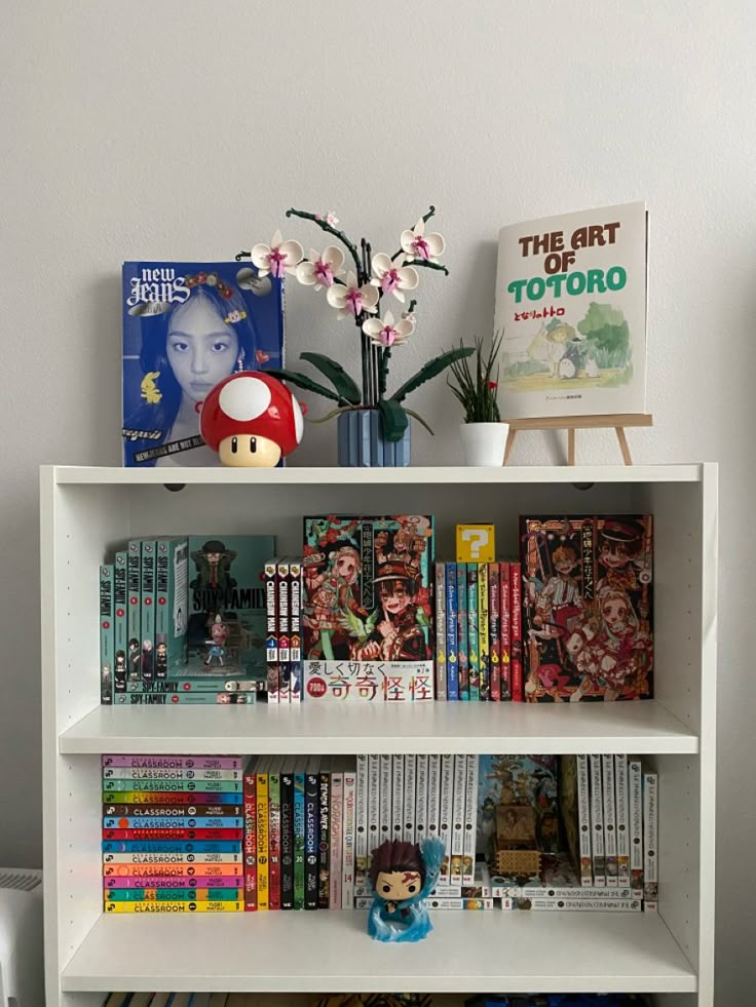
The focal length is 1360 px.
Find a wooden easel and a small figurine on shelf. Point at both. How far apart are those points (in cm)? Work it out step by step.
Wooden easel: pixel (580, 425), depth ≈ 186.1 cm
Small figurine on shelf: pixel (403, 889), depth ≈ 176.6 cm
Offset across the image ≈ 65.4 cm
Depth offset = 186.1 − 176.6 = 9.5 cm
Distance = √(offset across the image² + depth offset²) = √(65.4² + 9.5²) = 66.1 cm
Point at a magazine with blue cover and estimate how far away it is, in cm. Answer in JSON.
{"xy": [189, 350], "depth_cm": 191.2}
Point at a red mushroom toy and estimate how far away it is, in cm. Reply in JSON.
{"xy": [251, 420], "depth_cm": 173.3}
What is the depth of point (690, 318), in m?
1.940
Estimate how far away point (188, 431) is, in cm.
191.1
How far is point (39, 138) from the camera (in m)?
1.960
